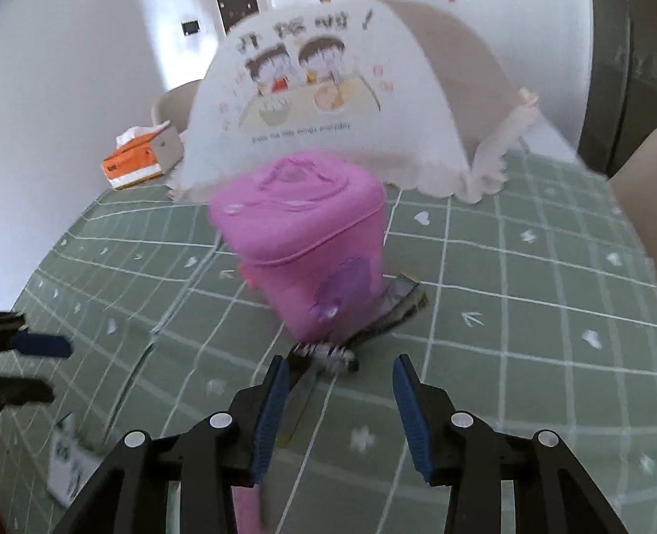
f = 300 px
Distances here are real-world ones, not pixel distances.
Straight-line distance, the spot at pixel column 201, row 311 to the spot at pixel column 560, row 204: 37.0 centimeters.
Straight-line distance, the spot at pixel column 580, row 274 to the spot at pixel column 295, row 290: 23.0 centimeters.
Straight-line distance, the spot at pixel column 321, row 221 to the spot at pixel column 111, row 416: 22.1 centimeters.
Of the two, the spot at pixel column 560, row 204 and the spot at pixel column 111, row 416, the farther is the spot at pixel column 560, row 204.
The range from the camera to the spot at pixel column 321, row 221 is 13.0 centimeters.
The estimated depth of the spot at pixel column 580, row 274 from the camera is 18.5 centimeters.
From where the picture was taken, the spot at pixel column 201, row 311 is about 22.7 centimeters away.
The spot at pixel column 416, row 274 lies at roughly 21.6 centimeters from the camera.
